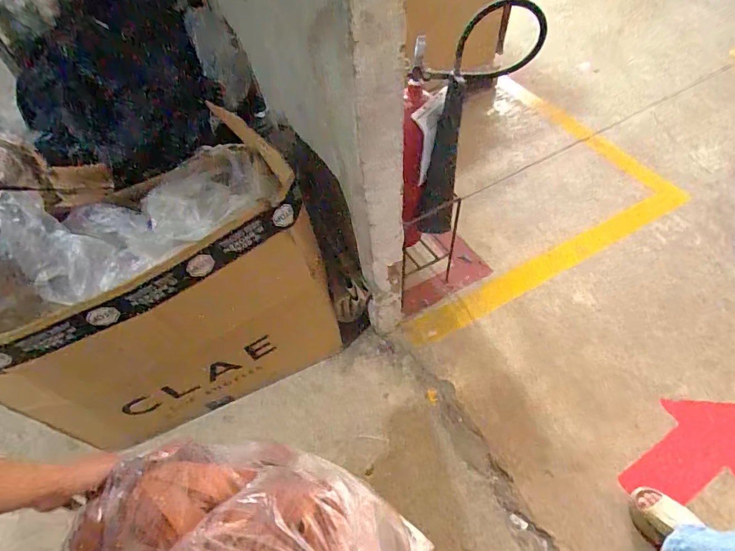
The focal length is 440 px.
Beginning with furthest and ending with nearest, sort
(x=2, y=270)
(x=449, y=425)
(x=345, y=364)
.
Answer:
(x=345, y=364) > (x=449, y=425) > (x=2, y=270)

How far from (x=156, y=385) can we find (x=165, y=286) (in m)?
0.43

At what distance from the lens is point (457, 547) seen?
111.7 cm

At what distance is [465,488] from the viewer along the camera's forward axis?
1183mm

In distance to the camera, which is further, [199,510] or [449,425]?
[449,425]

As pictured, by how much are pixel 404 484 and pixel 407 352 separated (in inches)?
15.11

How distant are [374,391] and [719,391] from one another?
1.06 meters

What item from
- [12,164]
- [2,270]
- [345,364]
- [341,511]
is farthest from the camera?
[12,164]

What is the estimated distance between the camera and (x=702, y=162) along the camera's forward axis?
6.424 ft

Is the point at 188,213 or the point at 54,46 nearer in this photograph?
the point at 188,213

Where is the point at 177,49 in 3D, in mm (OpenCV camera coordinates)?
(-539, -644, 1285)

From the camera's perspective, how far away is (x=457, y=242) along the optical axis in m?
1.67

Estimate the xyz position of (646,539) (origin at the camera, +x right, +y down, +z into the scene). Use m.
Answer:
(0.693, 0.655, 1.071)

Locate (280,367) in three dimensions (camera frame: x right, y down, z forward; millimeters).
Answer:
(-253, 270, 1314)

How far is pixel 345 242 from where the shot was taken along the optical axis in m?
1.16

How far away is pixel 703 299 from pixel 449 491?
3.828 ft

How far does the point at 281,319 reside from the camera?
1.21 m

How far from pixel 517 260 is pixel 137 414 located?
4.510 ft

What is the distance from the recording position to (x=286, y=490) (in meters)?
0.57

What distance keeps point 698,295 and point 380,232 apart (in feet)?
4.18

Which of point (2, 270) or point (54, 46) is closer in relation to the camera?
point (2, 270)

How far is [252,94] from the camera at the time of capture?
4.175ft

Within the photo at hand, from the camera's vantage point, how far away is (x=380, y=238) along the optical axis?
1101mm
